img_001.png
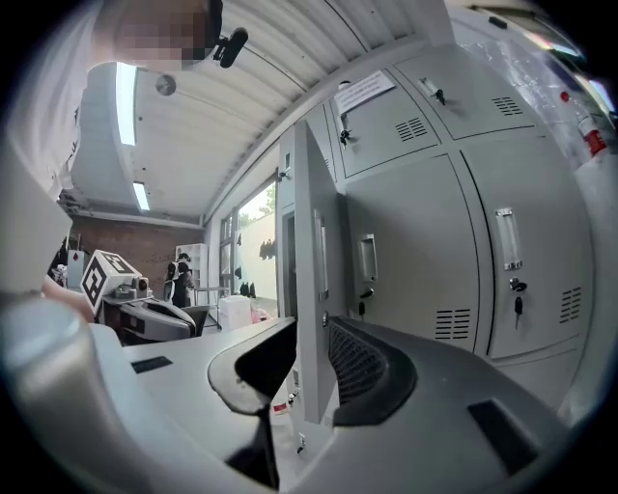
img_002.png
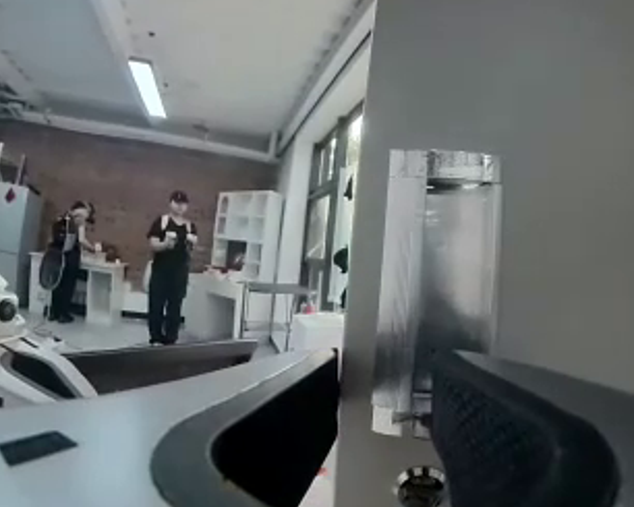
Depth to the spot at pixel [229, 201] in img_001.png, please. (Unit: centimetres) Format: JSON {"estimate_cm": 272}
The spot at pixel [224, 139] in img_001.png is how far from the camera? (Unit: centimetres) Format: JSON {"estimate_cm": 155}
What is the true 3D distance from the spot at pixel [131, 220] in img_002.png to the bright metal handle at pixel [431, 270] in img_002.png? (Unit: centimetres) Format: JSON {"estimate_cm": 473}
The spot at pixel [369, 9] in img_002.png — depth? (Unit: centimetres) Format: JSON {"estimate_cm": 157}
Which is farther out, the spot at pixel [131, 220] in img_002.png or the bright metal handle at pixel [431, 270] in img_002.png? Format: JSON {"estimate": "spot at pixel [131, 220] in img_002.png"}
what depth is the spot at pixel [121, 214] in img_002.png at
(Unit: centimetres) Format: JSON {"estimate_cm": 404}
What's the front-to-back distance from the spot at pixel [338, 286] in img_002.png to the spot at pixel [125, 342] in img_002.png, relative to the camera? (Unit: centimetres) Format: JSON {"estimate_cm": 65}
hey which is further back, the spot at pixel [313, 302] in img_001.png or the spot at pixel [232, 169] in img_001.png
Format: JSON {"estimate": "spot at pixel [232, 169] in img_001.png"}
